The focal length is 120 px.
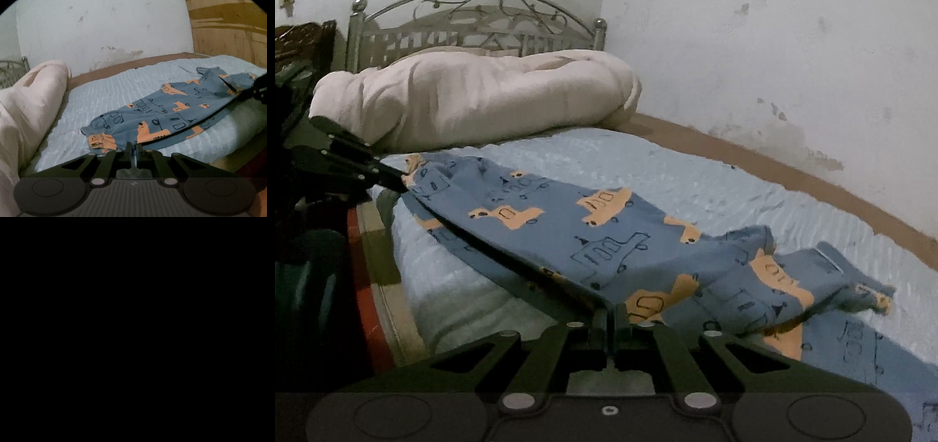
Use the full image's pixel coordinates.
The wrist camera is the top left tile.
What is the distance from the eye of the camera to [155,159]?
9.1 centimetres

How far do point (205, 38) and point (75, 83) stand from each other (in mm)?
1535

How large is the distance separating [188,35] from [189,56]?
0.51m

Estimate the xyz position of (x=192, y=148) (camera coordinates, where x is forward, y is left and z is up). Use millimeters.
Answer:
(153, -80, -45)

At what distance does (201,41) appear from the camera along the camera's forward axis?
120.1 centimetres

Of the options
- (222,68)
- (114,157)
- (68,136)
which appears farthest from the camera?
(222,68)

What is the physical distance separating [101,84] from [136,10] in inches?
49.03

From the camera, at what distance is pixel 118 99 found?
1.271 feet

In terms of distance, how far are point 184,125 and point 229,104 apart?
0.14m

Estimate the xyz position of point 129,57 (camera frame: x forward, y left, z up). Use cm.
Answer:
(140.0, 6.7, 72.6)

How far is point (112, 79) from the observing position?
60.2cm

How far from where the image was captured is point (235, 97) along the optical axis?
223 millimetres

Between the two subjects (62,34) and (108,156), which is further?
(62,34)

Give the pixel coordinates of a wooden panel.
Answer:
[234, 33]

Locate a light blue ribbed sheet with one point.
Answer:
(116, 89)

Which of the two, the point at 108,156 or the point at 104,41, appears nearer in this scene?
the point at 108,156

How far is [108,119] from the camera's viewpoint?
0.25 meters

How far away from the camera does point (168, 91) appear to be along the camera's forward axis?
0.32 m

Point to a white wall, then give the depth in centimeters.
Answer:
[103,29], 116.4 centimeters

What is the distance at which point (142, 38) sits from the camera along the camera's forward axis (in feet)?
4.26
